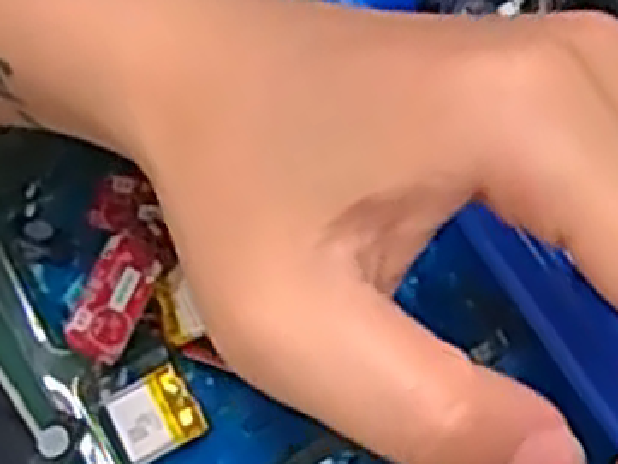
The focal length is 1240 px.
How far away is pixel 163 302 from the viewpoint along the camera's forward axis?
301 millimetres

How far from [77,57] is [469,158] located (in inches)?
3.34

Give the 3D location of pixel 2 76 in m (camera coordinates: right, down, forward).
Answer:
(-0.056, -0.029, 0.241)

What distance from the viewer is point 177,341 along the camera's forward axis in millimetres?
301

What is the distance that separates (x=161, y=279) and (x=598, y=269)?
0.149m

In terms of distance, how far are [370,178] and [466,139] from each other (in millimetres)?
17

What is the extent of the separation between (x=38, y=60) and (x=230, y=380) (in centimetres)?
10.3

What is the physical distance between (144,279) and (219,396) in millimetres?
34

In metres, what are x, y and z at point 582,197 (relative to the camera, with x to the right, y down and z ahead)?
(0.038, -0.005, 0.168)

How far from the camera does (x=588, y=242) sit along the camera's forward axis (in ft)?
0.556

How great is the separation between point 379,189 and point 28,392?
14.7cm

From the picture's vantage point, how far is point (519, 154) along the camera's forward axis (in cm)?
17.0

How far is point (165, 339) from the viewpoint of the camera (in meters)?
0.303

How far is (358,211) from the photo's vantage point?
186 mm

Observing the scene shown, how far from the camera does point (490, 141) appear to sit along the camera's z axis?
17.2 centimetres

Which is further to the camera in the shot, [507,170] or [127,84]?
[127,84]

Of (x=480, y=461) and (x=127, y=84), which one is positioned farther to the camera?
(x=127, y=84)

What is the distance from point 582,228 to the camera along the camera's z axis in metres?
0.169

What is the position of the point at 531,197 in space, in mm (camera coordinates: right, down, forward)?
(31, -5, 172)

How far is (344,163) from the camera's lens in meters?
0.186
